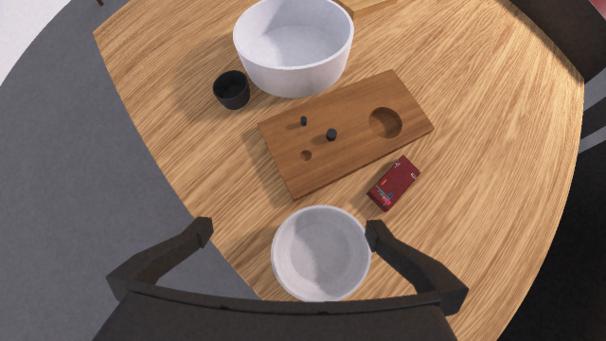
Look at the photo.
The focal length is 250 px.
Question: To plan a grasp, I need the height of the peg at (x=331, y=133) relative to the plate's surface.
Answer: 0.4 inches.

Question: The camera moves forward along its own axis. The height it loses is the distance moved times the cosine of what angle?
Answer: 16 deg.

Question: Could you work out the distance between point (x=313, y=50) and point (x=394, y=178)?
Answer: 7.2 inches.

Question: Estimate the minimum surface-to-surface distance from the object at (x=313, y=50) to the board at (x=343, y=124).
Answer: 0.4 inches.

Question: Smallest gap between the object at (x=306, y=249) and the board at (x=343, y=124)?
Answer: 0.7 inches.

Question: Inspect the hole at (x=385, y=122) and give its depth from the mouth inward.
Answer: 0.5 inches.

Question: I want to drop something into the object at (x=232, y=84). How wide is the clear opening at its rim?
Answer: 1.5 inches.

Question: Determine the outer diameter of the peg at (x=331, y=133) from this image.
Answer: 0.4 inches.

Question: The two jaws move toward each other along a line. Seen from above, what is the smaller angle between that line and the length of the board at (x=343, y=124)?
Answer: 27 deg.

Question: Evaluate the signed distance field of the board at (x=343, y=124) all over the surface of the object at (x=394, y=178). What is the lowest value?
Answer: 0.3 inches.

